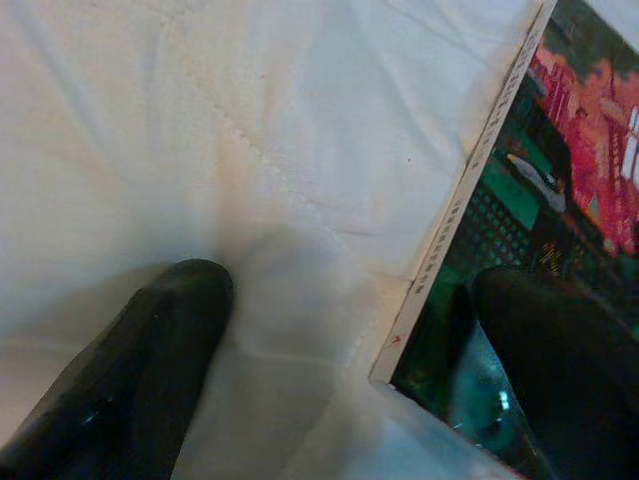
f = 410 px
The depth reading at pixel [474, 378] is 0.10 meters.
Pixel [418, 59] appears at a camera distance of 0.13 meters.
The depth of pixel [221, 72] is 0.10 meters.
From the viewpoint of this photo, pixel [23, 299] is 0.08 meters away.
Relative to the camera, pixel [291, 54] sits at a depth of 0.11 meters.
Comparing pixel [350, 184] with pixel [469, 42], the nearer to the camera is pixel [350, 184].
